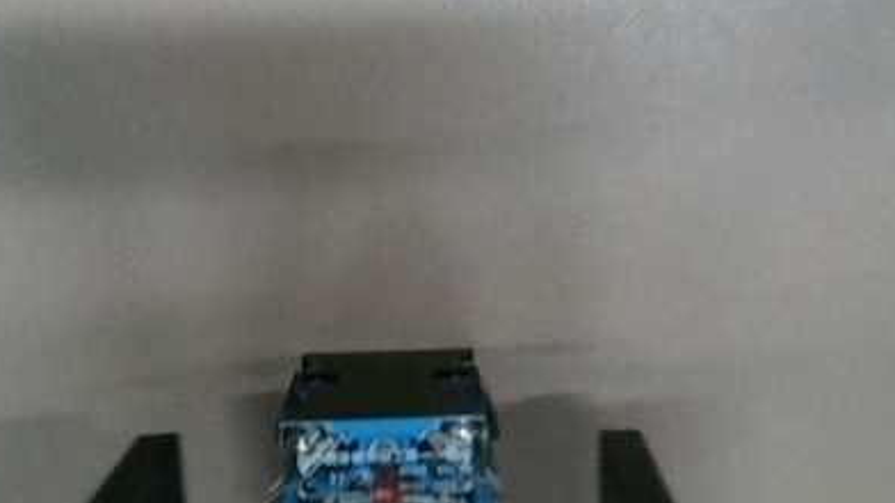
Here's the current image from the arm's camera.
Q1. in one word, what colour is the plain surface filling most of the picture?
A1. grey

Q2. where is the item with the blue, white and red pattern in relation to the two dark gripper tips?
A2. it's between the two dark tips.

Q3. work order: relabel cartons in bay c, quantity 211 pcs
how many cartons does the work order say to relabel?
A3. 211 pcs

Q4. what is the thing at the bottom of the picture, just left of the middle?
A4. it looks like a small box-shaped item with a black top and a colourful printed front.

